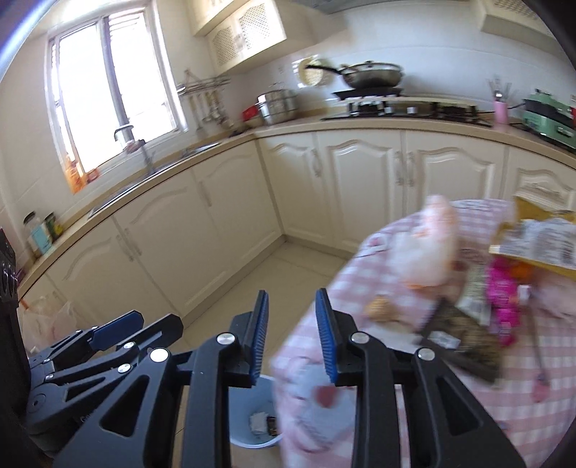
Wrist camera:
Q: Based on this photo, what's the distance between the spot at x=290, y=239 and the spot at x=388, y=63 in centimeters? Return JSON.
A: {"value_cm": 122.0}
Q: Find the depth of the spot at x=198, y=89. (in centimeters) Return JSON.
A: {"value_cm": 127.3}
Q: Distance, the spot at x=198, y=89 to the spot at x=214, y=171 in centimeters? Return JSON.
A: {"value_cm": 89.4}
